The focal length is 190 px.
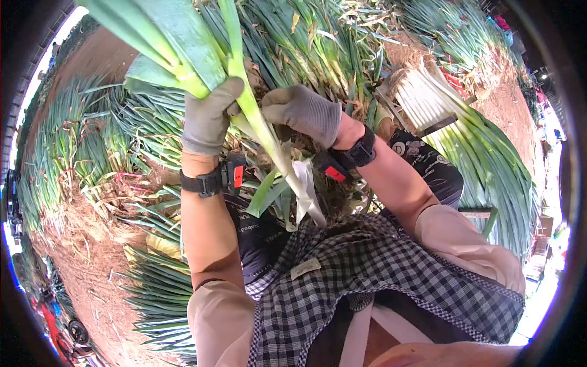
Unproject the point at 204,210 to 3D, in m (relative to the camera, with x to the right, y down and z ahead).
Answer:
(-0.125, 0.040, 0.258)

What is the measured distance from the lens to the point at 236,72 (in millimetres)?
194

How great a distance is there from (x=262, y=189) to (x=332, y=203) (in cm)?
34.8

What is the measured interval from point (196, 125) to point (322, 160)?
7.24 inches

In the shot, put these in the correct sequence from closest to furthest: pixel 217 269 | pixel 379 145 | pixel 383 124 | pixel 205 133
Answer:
pixel 205 133
pixel 379 145
pixel 217 269
pixel 383 124

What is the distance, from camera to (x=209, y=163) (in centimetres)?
25.2

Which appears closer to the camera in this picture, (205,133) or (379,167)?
(205,133)

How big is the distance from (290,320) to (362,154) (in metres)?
0.237

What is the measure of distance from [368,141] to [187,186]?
268mm

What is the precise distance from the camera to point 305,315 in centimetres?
17.6

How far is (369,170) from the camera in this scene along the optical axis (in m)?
0.275

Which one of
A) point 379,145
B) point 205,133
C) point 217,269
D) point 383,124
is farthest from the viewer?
point 383,124

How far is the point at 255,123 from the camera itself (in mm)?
241

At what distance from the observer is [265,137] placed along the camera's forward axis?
0.257 meters

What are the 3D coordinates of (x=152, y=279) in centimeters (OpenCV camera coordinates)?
(-73.0, 51.8, 70.7)

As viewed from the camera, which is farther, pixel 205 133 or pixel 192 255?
pixel 192 255

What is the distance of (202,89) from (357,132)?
20.6 centimetres

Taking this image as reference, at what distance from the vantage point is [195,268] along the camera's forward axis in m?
0.264

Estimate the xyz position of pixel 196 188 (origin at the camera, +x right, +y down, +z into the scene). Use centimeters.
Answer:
(-13.2, 0.8, 24.8)

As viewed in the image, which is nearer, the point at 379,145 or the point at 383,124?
the point at 379,145

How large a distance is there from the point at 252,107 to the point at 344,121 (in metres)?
0.121

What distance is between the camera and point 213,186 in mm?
257

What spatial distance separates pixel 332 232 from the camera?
423 millimetres
